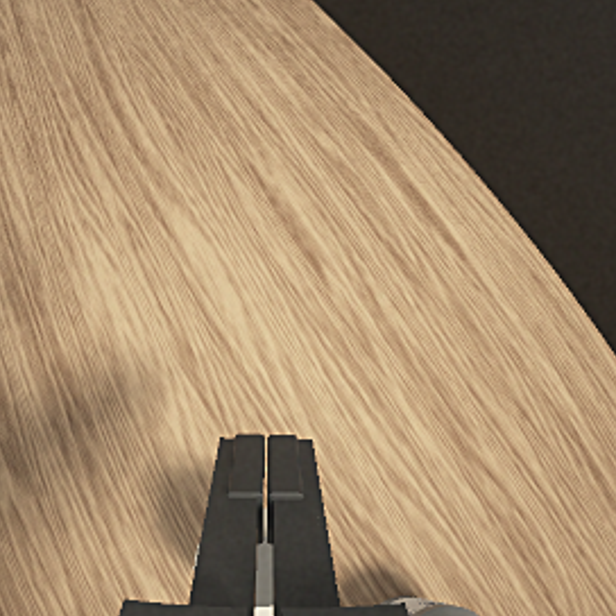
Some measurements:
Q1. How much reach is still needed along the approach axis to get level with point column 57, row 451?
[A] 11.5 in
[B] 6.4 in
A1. [B]

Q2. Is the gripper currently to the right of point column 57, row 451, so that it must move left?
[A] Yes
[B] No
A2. [A]

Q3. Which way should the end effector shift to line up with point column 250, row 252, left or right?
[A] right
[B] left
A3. [B]

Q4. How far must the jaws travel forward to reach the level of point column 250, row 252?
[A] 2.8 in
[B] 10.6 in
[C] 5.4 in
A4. [B]

